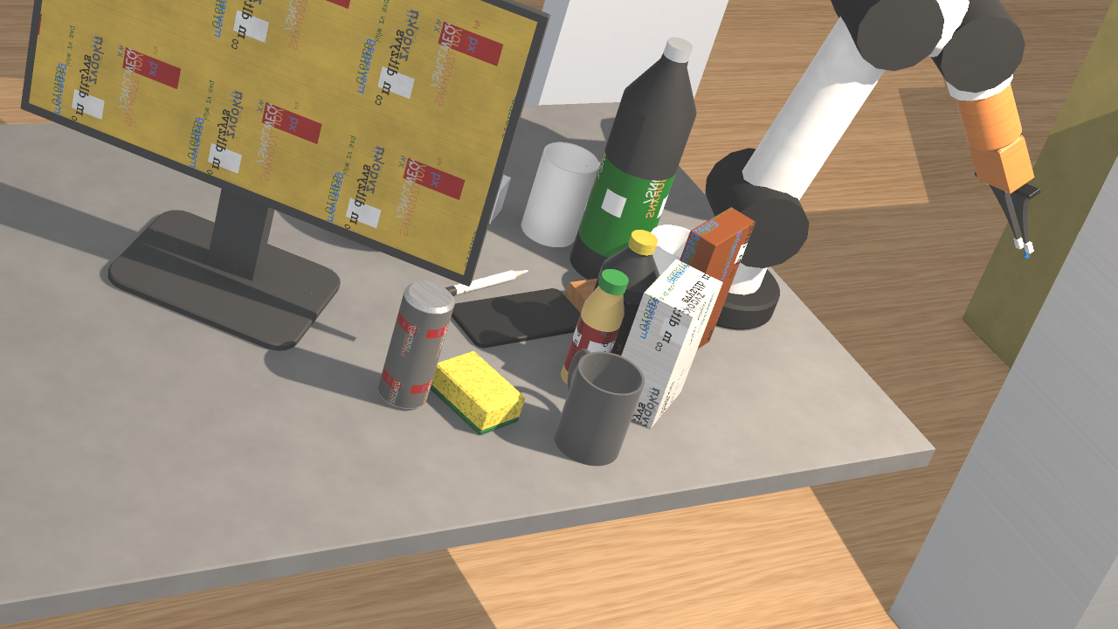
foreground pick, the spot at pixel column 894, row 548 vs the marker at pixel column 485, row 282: marker at pixel column 485, row 282
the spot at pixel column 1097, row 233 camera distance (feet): 8.7
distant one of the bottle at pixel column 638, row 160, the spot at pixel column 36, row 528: bottle at pixel column 638, row 160
